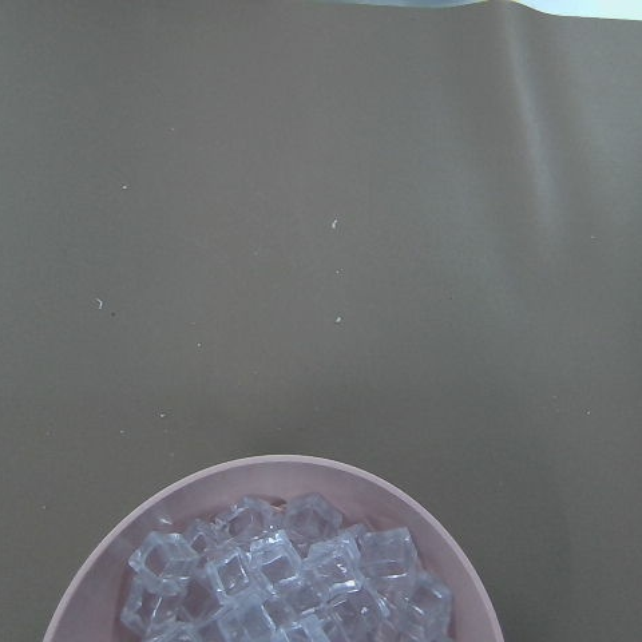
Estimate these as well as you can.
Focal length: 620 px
Prompt: What gripper opening do I need for the ice seen at (312, 520)?
[A] 1.3 centimeters
[B] 2.6 centimeters
Response: [B] 2.6 centimeters

Prompt: Estimate how far from the lens the ice seen at (312, 520) is.
[A] 18.3 centimeters
[B] 10.2 centimeters
[C] 32.5 centimeters
[D] 58.0 centimeters
Response: [C] 32.5 centimeters

